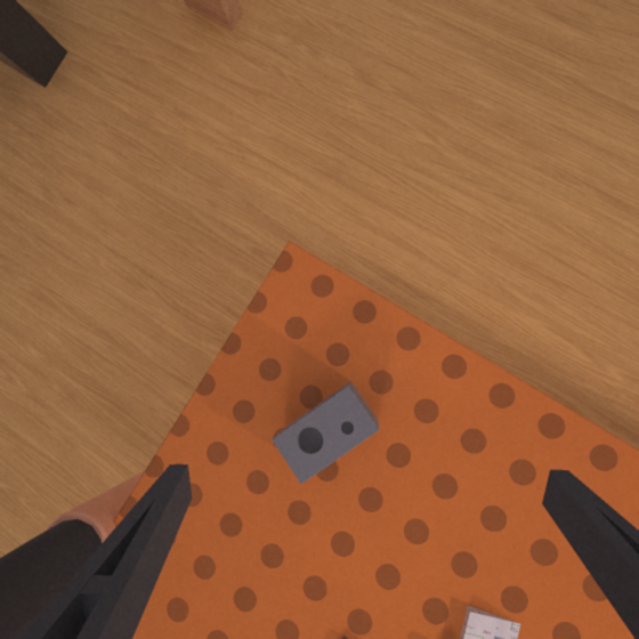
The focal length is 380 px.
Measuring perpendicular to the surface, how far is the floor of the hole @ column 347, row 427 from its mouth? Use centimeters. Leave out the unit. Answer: 0.9
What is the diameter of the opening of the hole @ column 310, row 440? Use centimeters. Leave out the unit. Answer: 2.7
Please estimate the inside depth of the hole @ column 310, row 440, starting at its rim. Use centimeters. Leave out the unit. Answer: 1.8
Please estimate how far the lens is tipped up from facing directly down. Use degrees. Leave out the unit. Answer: 9
